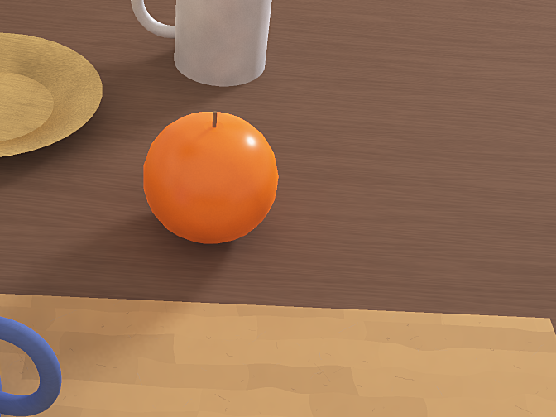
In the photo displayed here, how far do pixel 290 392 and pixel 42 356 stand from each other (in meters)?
0.144

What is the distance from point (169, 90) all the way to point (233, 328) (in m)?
0.247

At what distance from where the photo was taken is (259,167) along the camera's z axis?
545 millimetres

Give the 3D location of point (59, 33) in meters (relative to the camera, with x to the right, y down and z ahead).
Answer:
(-0.179, -0.143, 0.759)

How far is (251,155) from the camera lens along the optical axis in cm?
54.3

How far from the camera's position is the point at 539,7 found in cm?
88.0

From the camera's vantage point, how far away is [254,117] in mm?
694

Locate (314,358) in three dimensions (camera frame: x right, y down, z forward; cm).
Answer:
(2.0, 8.3, 51.7)

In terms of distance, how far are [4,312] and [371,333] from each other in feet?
0.680

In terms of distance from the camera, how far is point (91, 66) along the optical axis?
694 mm

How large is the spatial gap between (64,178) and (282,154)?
0.501 ft

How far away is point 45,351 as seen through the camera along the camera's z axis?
1.355 feet

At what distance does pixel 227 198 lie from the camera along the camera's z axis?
0.535 meters

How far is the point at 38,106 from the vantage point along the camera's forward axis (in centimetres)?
67.1

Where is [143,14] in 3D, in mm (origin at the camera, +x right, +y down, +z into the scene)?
(-105, -151, 728)

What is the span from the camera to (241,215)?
1.786 feet
